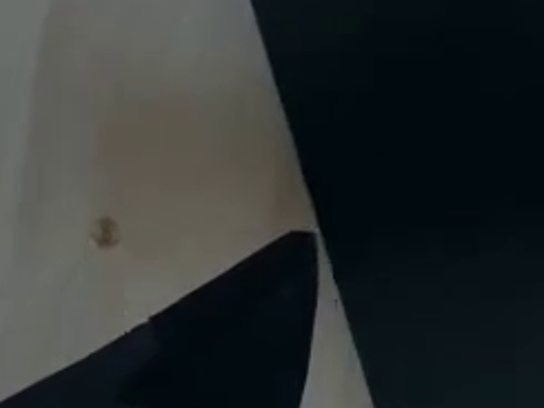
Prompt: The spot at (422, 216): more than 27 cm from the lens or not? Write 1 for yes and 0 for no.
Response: 0

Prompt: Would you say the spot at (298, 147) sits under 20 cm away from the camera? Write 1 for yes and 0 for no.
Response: 1

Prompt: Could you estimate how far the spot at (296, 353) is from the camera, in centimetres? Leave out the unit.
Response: 9.7

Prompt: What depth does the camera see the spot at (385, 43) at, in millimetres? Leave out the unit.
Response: 121

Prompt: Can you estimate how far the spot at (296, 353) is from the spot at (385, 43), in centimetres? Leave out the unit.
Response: 5.5

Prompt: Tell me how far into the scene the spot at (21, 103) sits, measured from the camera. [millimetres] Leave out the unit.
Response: 136

